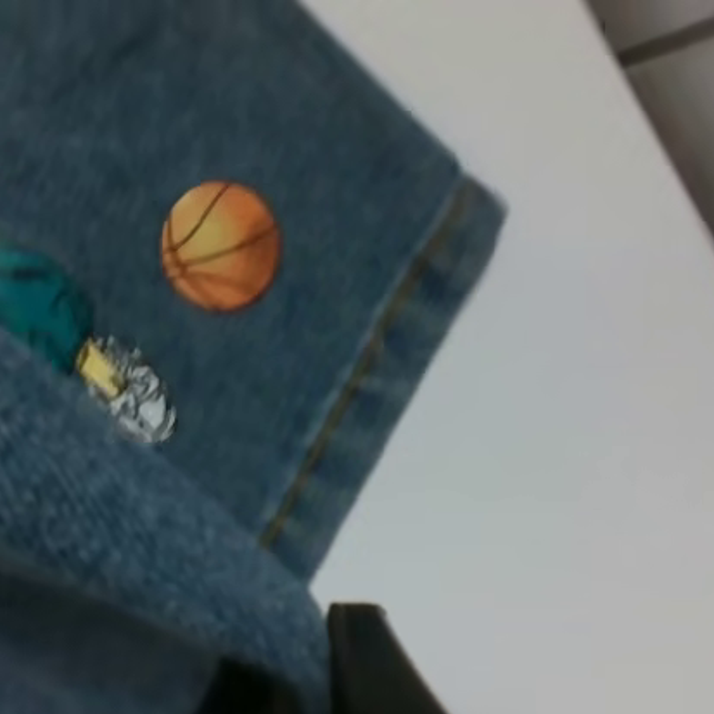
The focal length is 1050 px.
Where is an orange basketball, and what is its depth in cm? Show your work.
Position in the image: (222, 246)
Edge pixels: (221, 182), (221, 310)
Size in the image = 310 - 182 = 128 px
Actual size ≈ 2.9 cm
Distance = focal length * actual size / size in the image = 1050 * 2.9 / 128 = 23.8 cm
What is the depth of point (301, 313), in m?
0.250
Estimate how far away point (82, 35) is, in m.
0.226
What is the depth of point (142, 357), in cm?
23.8
